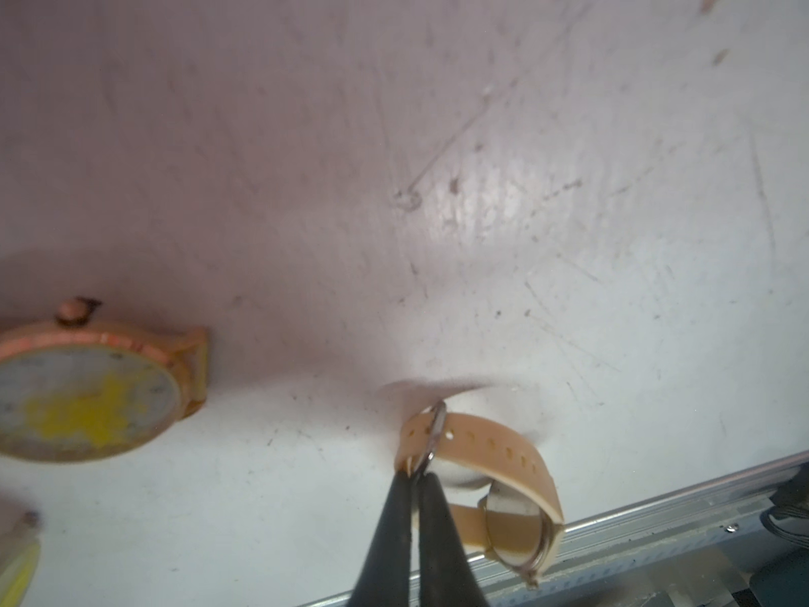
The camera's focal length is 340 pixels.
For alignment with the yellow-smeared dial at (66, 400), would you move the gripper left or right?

Left.

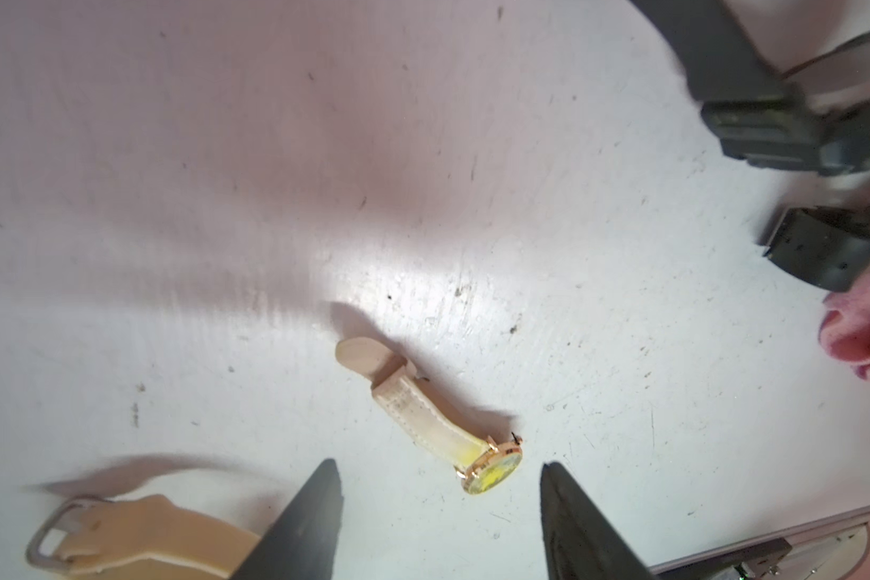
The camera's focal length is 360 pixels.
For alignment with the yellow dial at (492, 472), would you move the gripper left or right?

Right.

